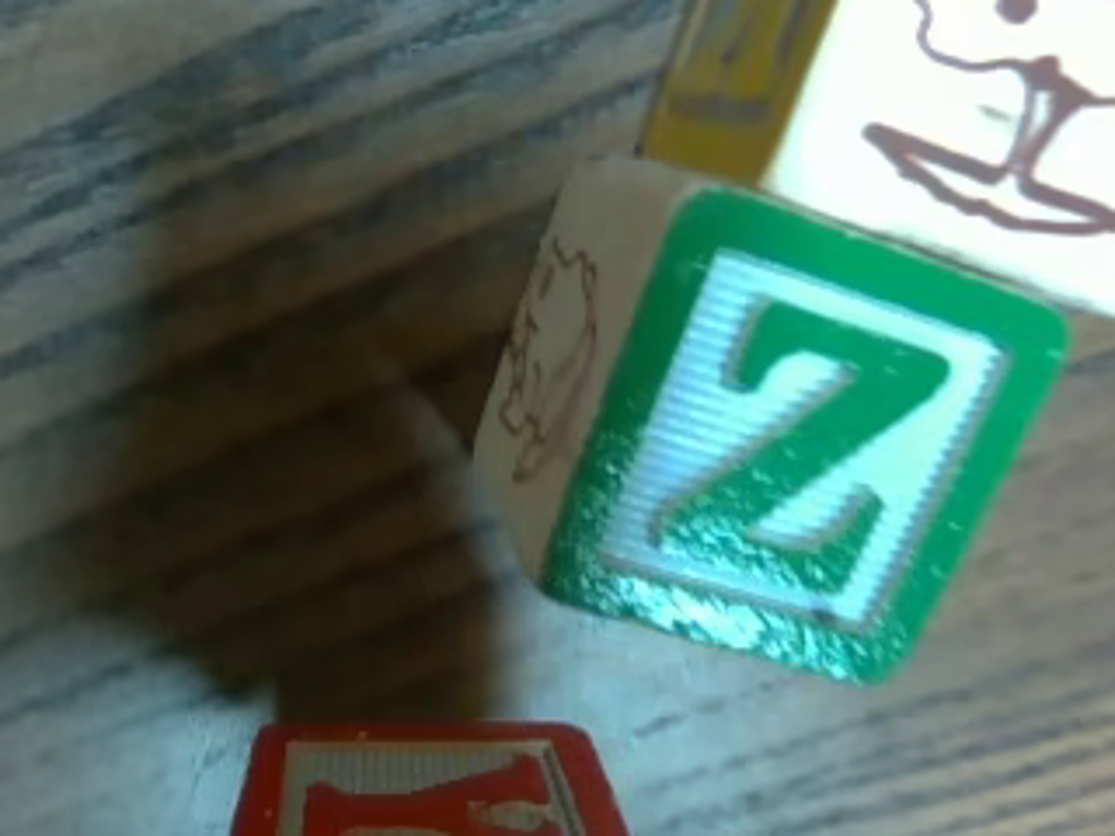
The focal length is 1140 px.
Give the depth of the green-lettered block seen at (771, 391) relative to the camera. Round it.
8 centimeters
What's the actual width across the green-lettered block seen at (771, 391)? Round it.
4 centimeters
